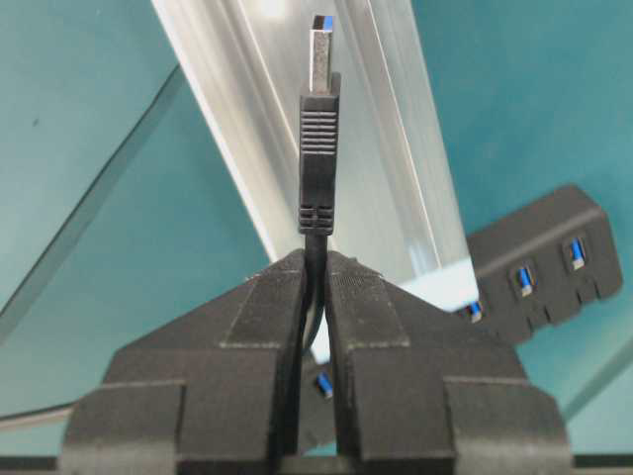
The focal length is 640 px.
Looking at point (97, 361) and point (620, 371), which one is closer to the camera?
point (97, 361)

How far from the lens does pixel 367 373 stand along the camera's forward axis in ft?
0.286

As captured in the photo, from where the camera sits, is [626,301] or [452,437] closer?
[452,437]

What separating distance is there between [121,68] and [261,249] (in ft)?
0.252

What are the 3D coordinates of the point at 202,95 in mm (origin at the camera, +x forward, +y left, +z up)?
(171, 29, 40)

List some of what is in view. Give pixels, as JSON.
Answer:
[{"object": "dark USB cable", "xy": [318, 147]}]

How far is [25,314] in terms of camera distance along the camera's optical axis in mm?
225

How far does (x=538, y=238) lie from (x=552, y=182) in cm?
2.5

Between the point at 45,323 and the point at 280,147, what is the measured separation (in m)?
0.111

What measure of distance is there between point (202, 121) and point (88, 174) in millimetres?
39

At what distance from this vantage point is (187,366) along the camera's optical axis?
0.088 metres

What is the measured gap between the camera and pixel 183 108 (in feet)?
0.637

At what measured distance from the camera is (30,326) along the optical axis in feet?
0.748

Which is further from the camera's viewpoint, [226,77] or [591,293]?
[591,293]

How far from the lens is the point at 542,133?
0.733ft

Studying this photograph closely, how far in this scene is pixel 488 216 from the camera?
0.238 m

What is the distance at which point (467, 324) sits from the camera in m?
0.103

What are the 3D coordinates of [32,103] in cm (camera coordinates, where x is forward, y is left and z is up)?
(18.5, 8.1, 4.1)
